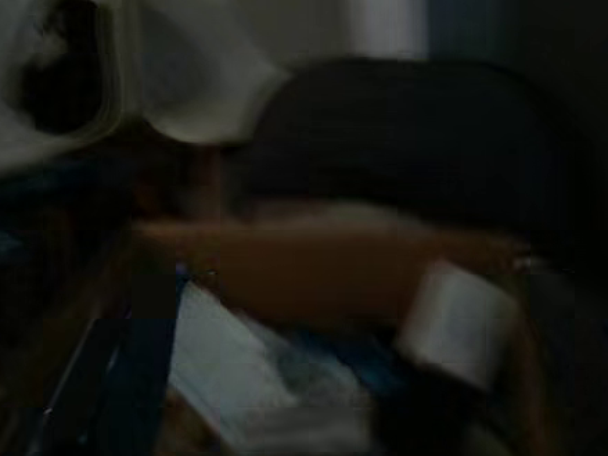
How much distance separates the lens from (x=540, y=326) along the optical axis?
105mm

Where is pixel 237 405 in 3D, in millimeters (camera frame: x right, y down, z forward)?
(-60, 159, 514)

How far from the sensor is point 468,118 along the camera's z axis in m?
0.566

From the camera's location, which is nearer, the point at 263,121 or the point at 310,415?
the point at 310,415

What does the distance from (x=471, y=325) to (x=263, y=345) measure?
203mm

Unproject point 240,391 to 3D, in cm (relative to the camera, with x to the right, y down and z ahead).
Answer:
(-5.8, 15.0, 52.4)

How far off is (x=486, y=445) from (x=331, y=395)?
134 millimetres

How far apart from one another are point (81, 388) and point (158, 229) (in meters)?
0.565

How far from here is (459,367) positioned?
499 millimetres

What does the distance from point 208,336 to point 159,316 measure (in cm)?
49.1

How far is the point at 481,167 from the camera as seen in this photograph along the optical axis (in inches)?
21.97

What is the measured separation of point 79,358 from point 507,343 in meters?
0.480

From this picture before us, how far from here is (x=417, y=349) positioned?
508 millimetres

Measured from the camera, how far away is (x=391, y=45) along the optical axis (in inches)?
27.07

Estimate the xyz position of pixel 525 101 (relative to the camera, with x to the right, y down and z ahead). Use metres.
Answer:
(0.218, -0.124, 0.543)

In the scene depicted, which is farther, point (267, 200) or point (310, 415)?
point (267, 200)

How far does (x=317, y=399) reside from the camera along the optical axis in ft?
1.626

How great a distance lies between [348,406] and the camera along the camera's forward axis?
47.7 cm

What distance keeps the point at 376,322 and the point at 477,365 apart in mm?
123

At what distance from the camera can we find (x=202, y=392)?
53.1cm
